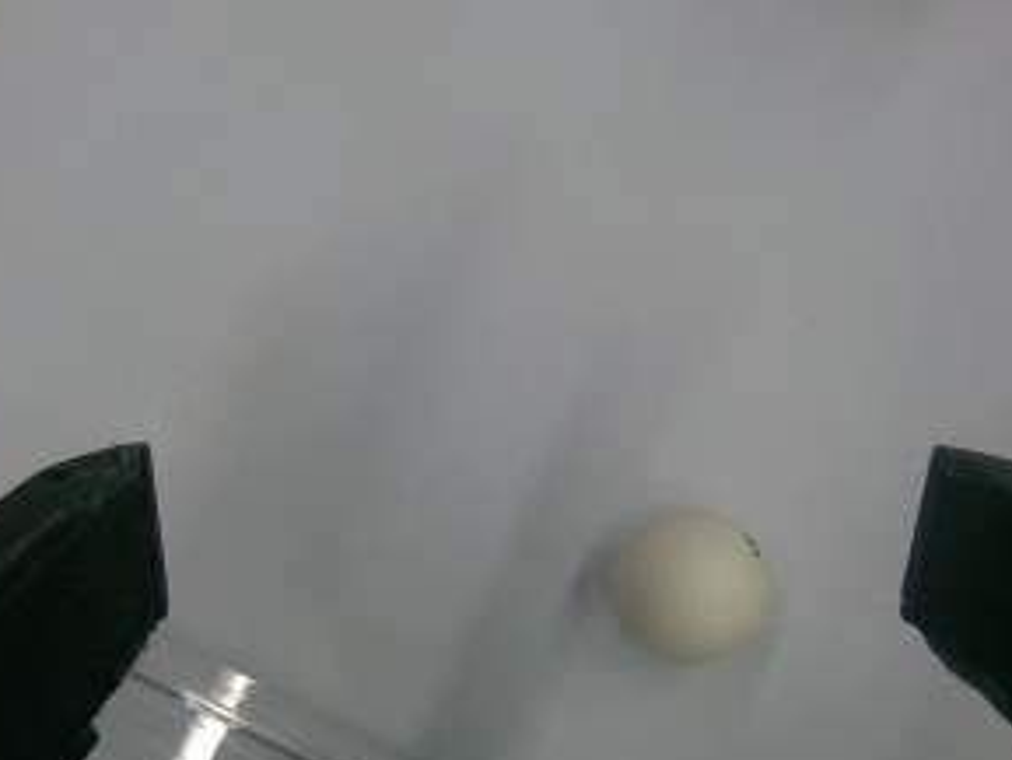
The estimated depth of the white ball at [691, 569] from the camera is 189 mm.
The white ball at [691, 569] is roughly 37 mm across.
